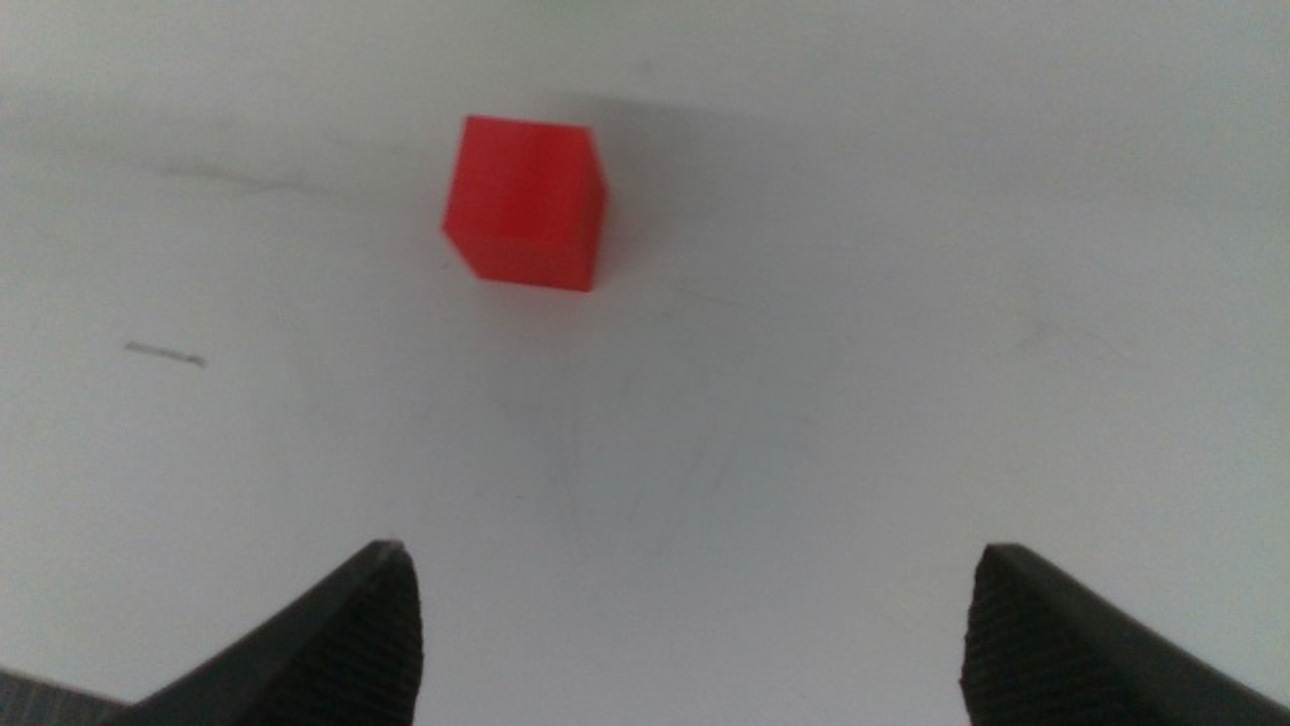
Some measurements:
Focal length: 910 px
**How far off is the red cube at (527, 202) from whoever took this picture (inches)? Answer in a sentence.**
The camera sees the red cube at (527, 202) at a depth of 13.4 in.

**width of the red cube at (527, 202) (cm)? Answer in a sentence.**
The estimated width of the red cube at (527, 202) is 6.6 cm.

